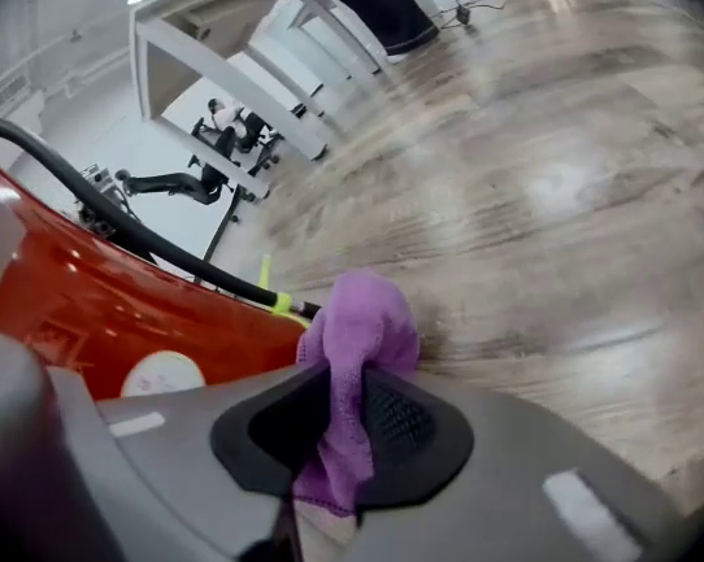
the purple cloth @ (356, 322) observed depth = 0.108 meters
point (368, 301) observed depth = 0.111 meters
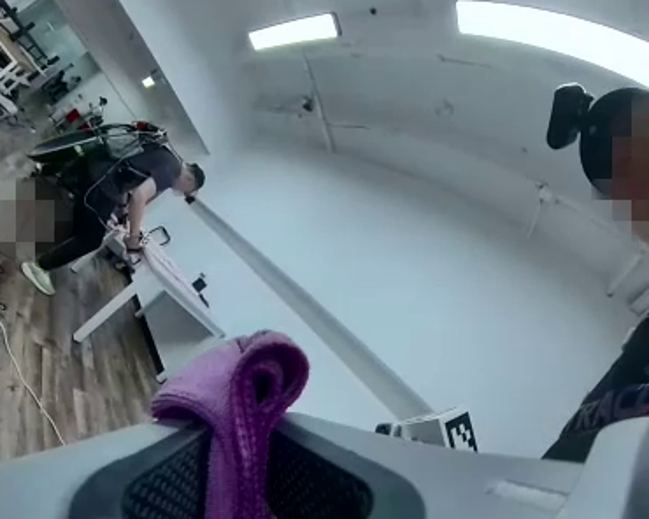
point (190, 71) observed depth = 2.936 meters
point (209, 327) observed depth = 1.886 meters
